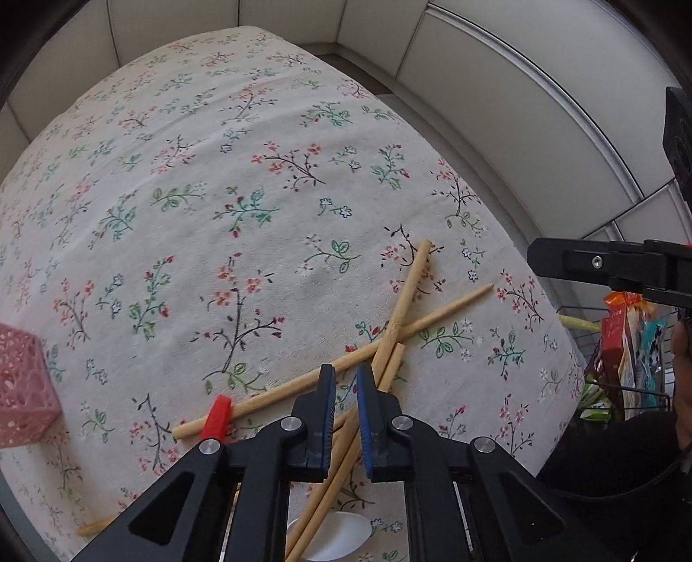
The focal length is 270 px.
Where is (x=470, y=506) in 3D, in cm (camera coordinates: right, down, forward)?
(3.5, 5.8, 5.4)

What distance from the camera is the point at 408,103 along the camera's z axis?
28.25 inches

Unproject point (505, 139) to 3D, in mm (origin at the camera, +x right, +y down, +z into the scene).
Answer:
(410, -428, 506)

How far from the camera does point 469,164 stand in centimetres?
67.9

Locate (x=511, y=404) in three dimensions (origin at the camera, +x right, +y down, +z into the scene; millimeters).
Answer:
(128, 79, 169)

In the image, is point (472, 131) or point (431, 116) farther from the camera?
point (431, 116)

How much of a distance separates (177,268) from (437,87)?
83.6 centimetres

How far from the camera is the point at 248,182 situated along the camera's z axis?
0.169m

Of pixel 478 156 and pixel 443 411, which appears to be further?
pixel 478 156

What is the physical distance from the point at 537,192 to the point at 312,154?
0.638 metres

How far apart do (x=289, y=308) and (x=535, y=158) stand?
2.259ft

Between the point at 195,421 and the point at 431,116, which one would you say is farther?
the point at 431,116

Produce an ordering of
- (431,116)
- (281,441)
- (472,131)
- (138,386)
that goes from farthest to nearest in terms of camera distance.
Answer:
(431,116) > (472,131) > (138,386) > (281,441)

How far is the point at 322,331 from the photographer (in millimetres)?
155

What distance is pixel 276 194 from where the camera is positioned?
0.171m

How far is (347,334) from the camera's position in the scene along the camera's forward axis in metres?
0.157

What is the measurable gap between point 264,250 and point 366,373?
0.325 feet

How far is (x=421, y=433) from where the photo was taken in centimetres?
7.4

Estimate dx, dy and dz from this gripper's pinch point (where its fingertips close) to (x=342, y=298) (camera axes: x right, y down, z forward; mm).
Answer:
(-3, -38, 32)

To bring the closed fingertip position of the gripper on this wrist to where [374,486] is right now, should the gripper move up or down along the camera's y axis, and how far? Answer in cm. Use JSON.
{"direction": "down", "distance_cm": 7.9}

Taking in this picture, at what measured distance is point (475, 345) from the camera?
0.174 meters

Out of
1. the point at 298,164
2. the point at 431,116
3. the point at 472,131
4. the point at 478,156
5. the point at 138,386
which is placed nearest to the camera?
the point at 138,386

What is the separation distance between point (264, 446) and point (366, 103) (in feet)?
0.958

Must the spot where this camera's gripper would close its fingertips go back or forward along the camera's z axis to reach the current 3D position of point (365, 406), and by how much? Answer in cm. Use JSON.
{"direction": "back", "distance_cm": 3.9}

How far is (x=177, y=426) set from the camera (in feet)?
0.398

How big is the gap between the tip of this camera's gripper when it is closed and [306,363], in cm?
2.9

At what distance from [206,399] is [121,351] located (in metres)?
0.068
